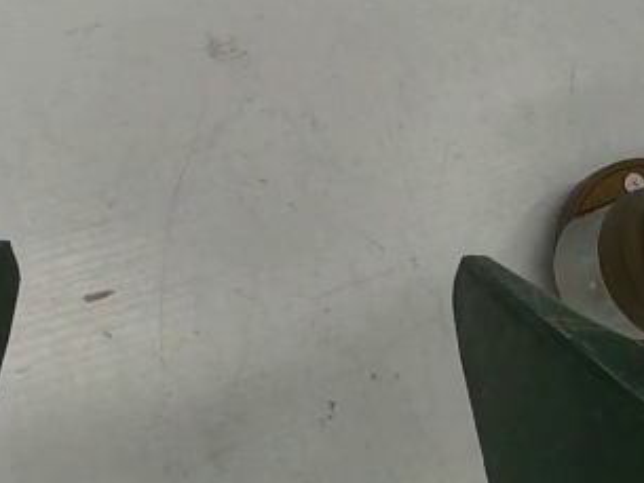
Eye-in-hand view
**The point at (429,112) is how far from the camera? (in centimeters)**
41.4 cm

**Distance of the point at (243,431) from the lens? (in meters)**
0.363 m

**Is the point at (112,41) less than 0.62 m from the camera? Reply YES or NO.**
YES

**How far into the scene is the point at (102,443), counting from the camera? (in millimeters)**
346 mm

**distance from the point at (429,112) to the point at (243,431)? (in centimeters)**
17.7 cm

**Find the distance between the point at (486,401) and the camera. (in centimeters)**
13.5 cm

